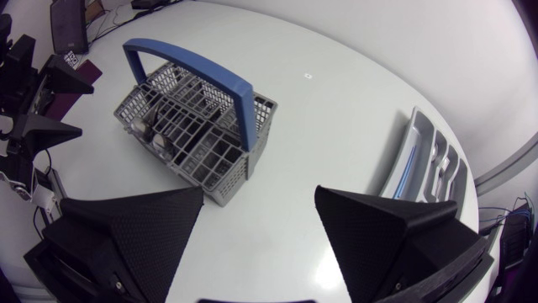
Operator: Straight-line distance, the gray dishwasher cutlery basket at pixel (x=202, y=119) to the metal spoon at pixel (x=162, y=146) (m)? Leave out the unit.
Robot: 0.064
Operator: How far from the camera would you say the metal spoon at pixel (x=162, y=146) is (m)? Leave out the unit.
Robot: 0.195
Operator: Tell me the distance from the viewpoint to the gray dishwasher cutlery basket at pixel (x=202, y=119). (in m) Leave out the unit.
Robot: 0.238
